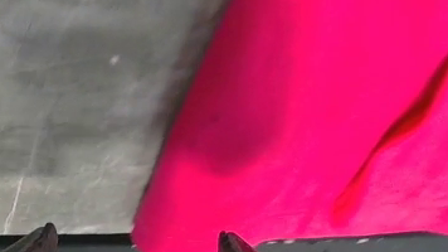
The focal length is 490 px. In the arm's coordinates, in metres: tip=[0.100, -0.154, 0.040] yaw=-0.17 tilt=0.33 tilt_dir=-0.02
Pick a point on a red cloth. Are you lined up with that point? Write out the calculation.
Red cloth: at (374, 95)
Spot straight below the gripper: (108, 162)
Offset right in the image ~ 0.096 m
Offset up in the image ~ 0.014 m
Image right, in the arm's axes = (cos(yaw), sin(yaw)) = (cos(-0.17), sin(-0.17)) = (0.986, -0.169)
Image up, in the arm's axes = (-sin(yaw), cos(yaw)) = (0.169, 0.986)
Move = offset right * image right + offset up * image up = 0.096 * (0.986, -0.169) + 0.014 * (0.169, 0.986) = (0.097, -0.002) m
New position = tip + move = (0.100, -0.154) + (0.097, -0.002) = (0.197, -0.156) m
Distance to move = sqrt(0.097**2 + (-0.002)**2) = 0.097 m
Lined up (within 0.02 m)? 0.097 >= 0.02, so no
